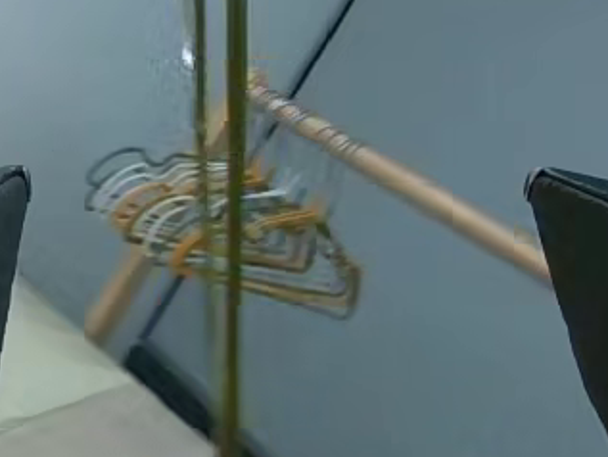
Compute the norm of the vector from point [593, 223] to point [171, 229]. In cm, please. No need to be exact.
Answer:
60 cm
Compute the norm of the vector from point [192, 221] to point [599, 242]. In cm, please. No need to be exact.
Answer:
61 cm
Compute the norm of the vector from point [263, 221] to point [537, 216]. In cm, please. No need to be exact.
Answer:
64 cm
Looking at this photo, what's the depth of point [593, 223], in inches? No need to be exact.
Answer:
4 in
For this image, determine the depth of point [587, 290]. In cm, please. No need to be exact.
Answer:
10 cm
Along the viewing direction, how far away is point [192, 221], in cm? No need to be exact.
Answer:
69 cm
